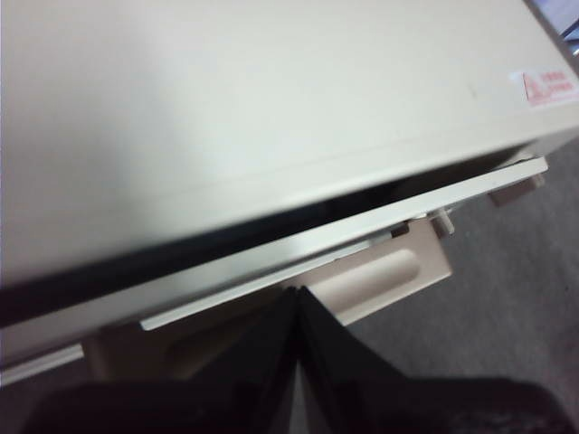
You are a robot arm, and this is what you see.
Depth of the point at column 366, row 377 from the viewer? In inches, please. 3.1
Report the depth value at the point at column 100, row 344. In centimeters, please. 15.3
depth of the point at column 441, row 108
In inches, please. 6.7
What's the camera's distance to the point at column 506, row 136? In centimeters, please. 17.9
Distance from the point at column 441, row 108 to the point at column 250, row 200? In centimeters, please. 9.5
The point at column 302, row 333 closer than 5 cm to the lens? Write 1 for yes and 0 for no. 0
